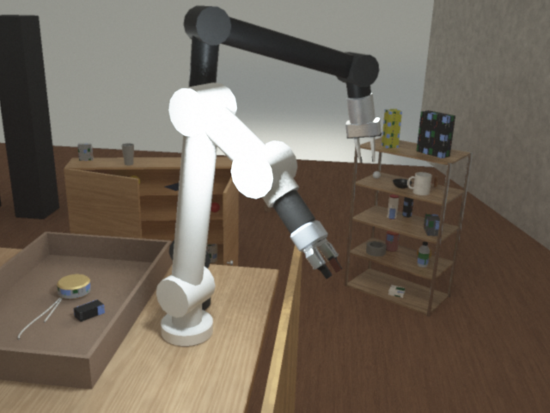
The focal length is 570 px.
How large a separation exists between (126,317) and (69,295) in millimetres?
233

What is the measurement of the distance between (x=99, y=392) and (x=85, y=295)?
0.407 meters

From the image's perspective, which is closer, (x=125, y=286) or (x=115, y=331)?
(x=115, y=331)

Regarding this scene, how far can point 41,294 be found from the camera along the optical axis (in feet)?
4.938

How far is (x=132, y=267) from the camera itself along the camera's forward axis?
1676 mm

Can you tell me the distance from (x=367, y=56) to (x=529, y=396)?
1.813 m

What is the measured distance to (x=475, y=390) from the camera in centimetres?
250.7

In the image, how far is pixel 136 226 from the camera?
287.0 cm

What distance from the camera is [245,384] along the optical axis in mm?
1187

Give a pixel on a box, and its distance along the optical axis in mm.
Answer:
(88, 311), 1392 mm

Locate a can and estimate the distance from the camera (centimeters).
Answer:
(73, 286), 147.1 centimeters

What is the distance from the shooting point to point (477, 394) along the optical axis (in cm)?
248.0

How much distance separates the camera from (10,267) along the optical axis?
152.5 cm

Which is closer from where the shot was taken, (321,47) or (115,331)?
(115,331)

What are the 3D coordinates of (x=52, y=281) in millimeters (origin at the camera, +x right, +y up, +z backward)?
(-625, -211, -1575)

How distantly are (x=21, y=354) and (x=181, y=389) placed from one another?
0.334 m

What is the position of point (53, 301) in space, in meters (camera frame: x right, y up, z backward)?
(-0.582, -0.250, -1.473)

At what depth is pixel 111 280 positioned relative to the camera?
159.6 cm
